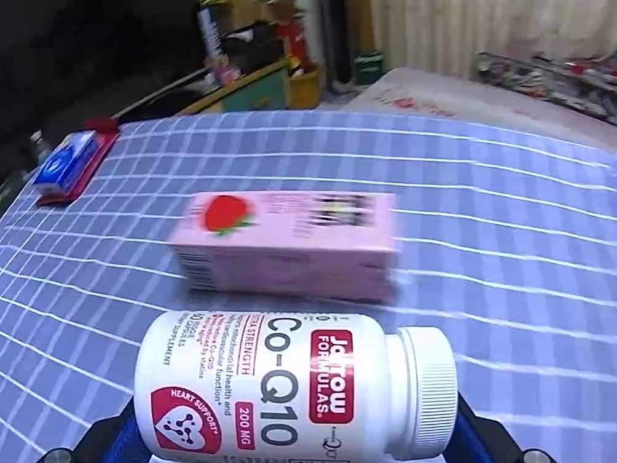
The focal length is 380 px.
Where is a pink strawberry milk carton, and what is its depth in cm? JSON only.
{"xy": [288, 245], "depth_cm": 18.2}
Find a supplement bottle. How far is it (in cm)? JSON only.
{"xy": [294, 389], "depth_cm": 8.6}
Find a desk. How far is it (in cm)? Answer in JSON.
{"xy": [515, 275], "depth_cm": 19.5}
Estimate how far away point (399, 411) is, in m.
0.087
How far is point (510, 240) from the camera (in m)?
0.211
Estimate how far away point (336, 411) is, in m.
0.085
